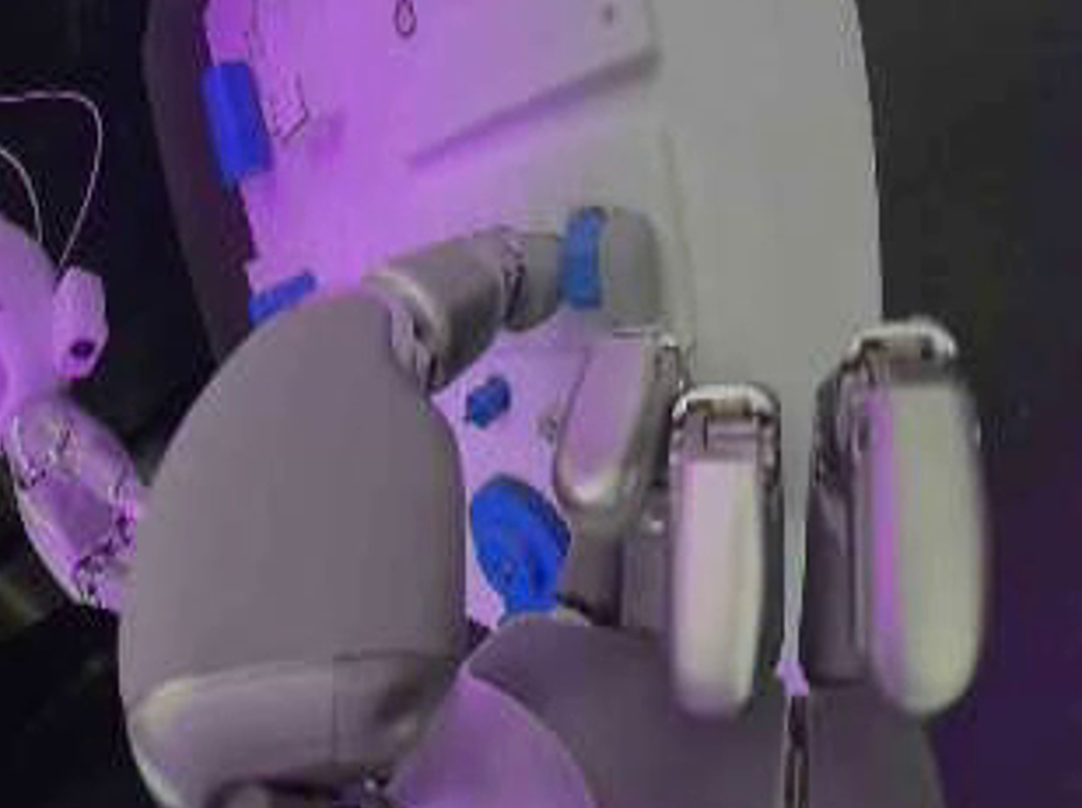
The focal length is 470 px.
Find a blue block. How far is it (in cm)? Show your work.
Position in the image: (229, 85)
Opposite edges: (221, 61), (249, 173)
Apparent size = sqrt((249 - 221)**2 + (173 - 61)**2) = 115 px
Real size ~ 6.3 cm
Distance from the camera = focal length * real size / apparent size = 470 * 6.3 / 115 = 25.7 cm
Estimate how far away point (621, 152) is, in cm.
12.6
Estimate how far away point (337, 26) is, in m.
0.179
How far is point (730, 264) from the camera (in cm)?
11.9
